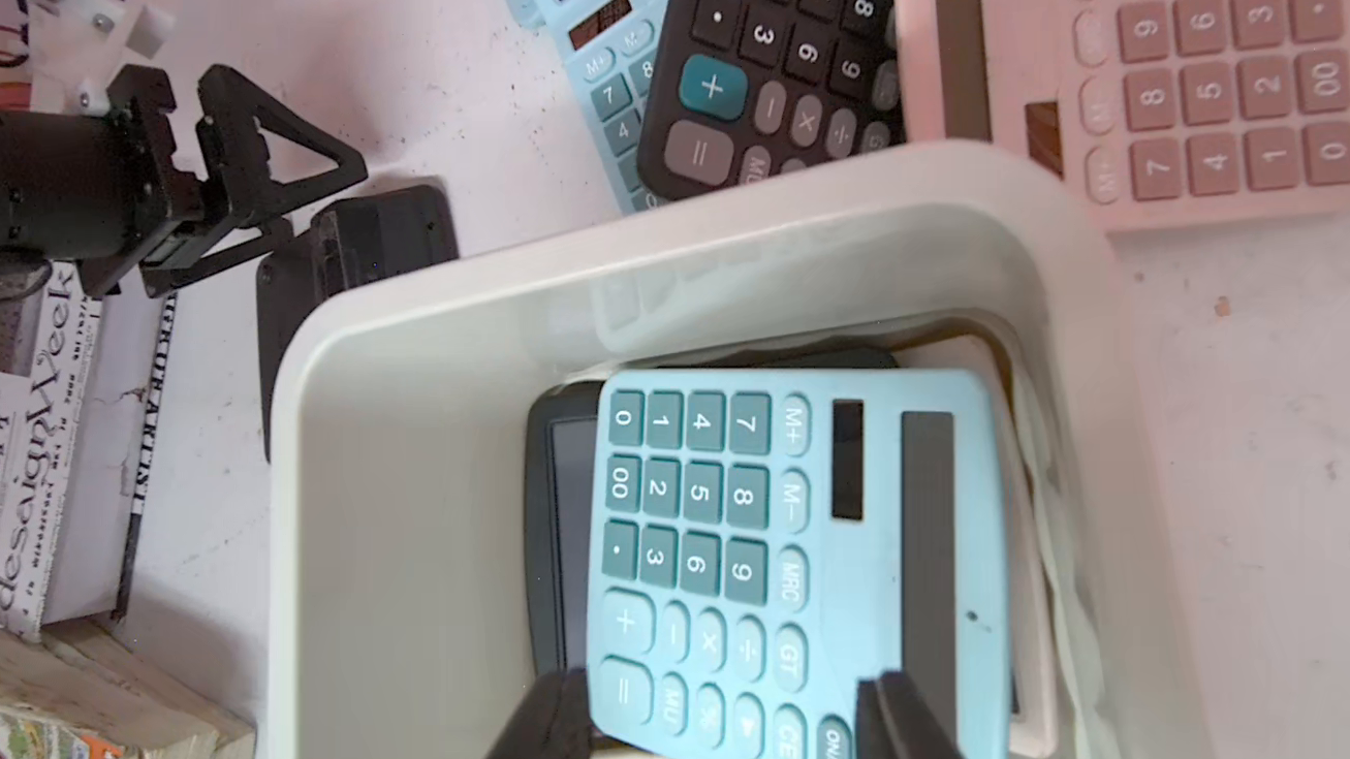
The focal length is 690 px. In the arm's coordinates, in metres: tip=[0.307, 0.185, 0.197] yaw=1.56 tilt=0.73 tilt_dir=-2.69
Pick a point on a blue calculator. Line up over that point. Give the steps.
Blue calculator: at (774, 539)
Spot straight below the gripper: (873, 589)
Gap right in the image ≈ -0.028 m
Gap up in the image ≈ 0.011 m
Image right, in the arm's axes = (cos(yaw), sin(yaw)) = (cos(1.56), sin(1.56)) = (0.011, 1.000)
Image up, in the arm's axes = (-sin(yaw), cos(yaw)) = (-1.000, 0.011)
Move = gap right * image right + gap up * image up = -0.028 * (0.011, 1.000) + 0.011 * (-1.000, 0.011) = (-0.011, -0.028) m
New position = tip + move = (0.307, 0.185) + (-0.011, -0.028) = (0.296, 0.157) m
Length of the move = sqrt((-0.011)^2 + (-0.028)^2) = 0.030 m
Already lined up (within 0.02 m)? 0.030 >= 0.02, so no
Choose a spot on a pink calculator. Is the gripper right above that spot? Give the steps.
Pink calculator: at (1171, 33)
Spot straight below the gripper: (873, 589)
Gap right in the image ≈ 0.092 m
Gap up in the image ≈ 0.161 m
Image right, in the arm's axes = (cos(yaw), sin(yaw)) = (cos(1.56), sin(1.56)) = (0.011, 1.000)
Image up, in the arm's axes = (-sin(yaw), cos(yaw)) = (-1.000, 0.011)
Move = gap right * image right + gap up * image up = 0.092 * (0.011, 1.000) + 0.161 * (-1.000, 0.011) = (-0.160, 0.094) m
New position = tip + move = (0.307, 0.185) + (-0.160, 0.094) = (0.147, 0.279) m
Length of the move = sqrt((-0.160)^2 + 0.094^2) = 0.186 m
Lined up (within 0.02 m)? 0.186 >= 0.02, so no
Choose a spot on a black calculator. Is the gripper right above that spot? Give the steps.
Black calculator: at (774, 24)
Spot straight below the gripper: (873, 589)
Gap right in the image ≈ -0.033 m
Gap up in the image ≈ 0.168 m
Image right, in the arm's axes = (cos(yaw), sin(yaw)) = (cos(1.56), sin(1.56)) = (0.011, 1.000)
Image up, in the arm's axes = (-sin(yaw), cos(yaw)) = (-1.000, 0.011)
Move = gap right * image right + gap up * image up = -0.033 * (0.011, 1.000) + 0.168 * (-1.000, 0.011) = (-0.168, -0.031) m
New position = tip + move = (0.307, 0.185) + (-0.168, -0.031) = (0.139, 0.154) m
Length of the move = sqrt((-0.168)^2 + (-0.031)^2) = 0.171 m
Lined up (within 0.02 m)? 0.171 >= 0.02, so no
